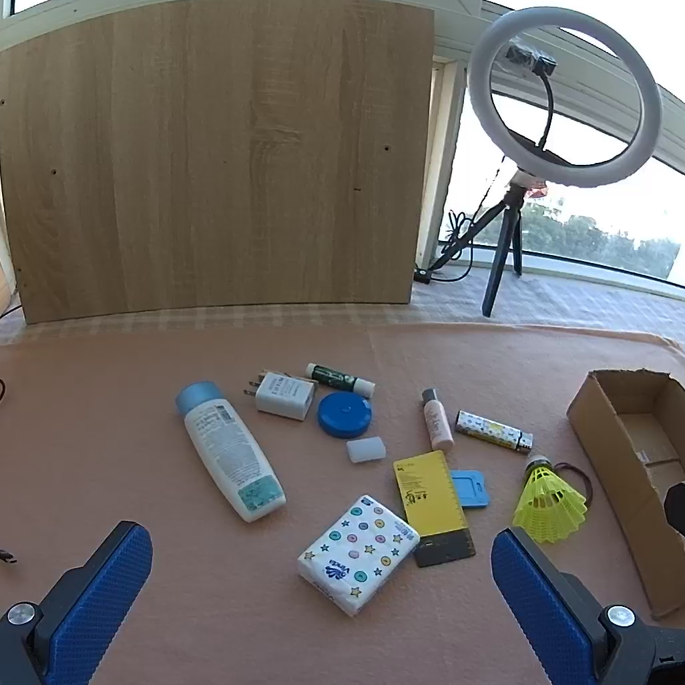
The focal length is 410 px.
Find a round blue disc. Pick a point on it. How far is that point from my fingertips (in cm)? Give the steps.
Where the fingertips would meet: pixel (322, 511), depth ≈ 13.1 cm
Round blue disc: pixel (344, 414), depth ≈ 37.5 cm
Ahead = object depth - fingertip depth = 37.5 - 13.1 = 24.4 cm
Right of the fingertips ≈ 2.0 cm
Down from the fingertips ≈ -2.5 cm
Straight-line distance = √(ahead² + right² + down²) = √(24.4² + 2.0² + (-2.5)²) = 24.6 cm
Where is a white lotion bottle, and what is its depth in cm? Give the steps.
Location: (221, 438)
Edge pixels: (204, 464), (252, 435)
Apparent span = √((252 - 204)² + (464 - 435)²) = 56 px
Real span ≈ 4.6 cm
Distance from the camera = focal length · real span / apparent span = 410 · 4.6 / 56 = 33.7 cm
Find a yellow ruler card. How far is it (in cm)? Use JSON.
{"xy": [426, 487], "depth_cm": 32.8}
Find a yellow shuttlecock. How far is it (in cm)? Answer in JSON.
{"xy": [552, 508], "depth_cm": 28.6}
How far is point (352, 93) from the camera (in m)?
0.374
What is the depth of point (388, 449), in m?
0.366
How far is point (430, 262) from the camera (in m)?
0.615
